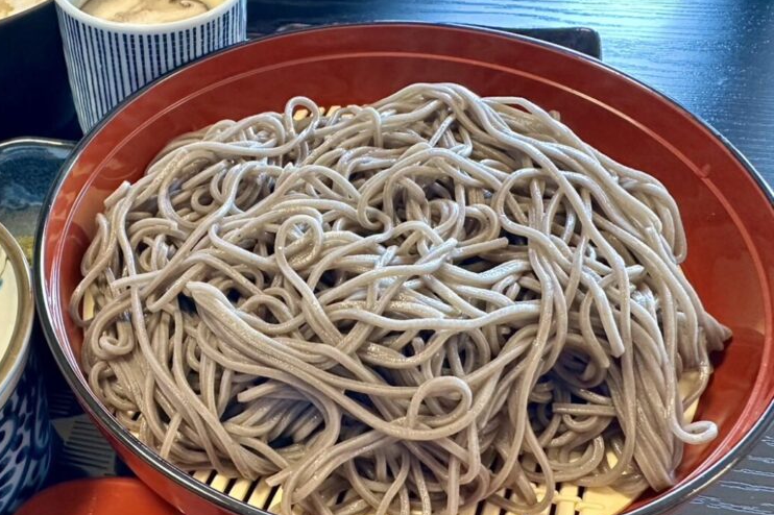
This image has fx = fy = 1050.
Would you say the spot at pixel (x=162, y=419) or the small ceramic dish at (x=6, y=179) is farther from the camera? The small ceramic dish at (x=6, y=179) lies farther out.
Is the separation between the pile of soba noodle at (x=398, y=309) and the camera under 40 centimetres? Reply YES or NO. YES.
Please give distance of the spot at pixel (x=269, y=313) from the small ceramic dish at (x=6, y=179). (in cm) They're about 13.4 centimetres apart.
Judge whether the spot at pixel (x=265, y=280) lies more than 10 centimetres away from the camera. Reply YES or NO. YES.
